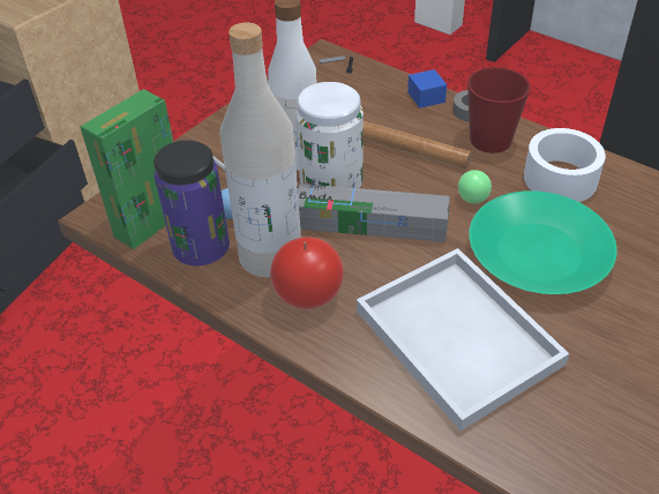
**Question:** How far is the ball located at column 474, row 186 located from the block located at column 427, row 88 in inches?
**Answer:** 9.0

**Question:** What depth would a depth sensor at the camera report for the ball located at column 474, row 186 in inches?
**Answer:** 38.7

**Question:** depth from camera for the tray located at column 461, row 337
(in inches)
**Answer:** 33.8

**Question:** So how far is the tray located at column 461, row 337 from the plate located at column 543, row 242 in inches?
**Answer:** 7.3

